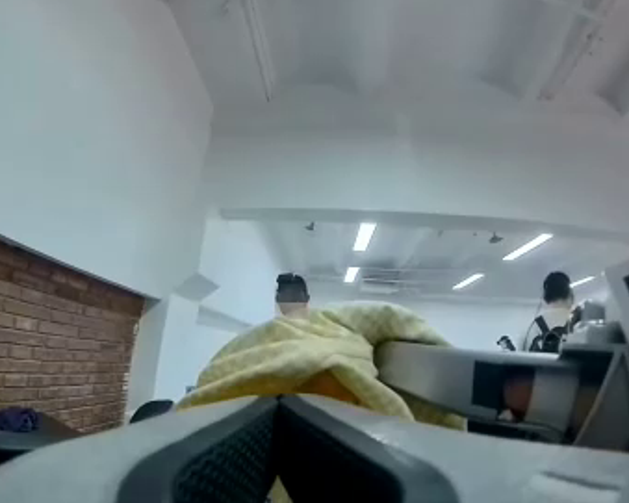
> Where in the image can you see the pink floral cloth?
Not in view
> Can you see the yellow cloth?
Yes
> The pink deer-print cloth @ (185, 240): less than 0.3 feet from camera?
Can't see any pink deer-print cloth
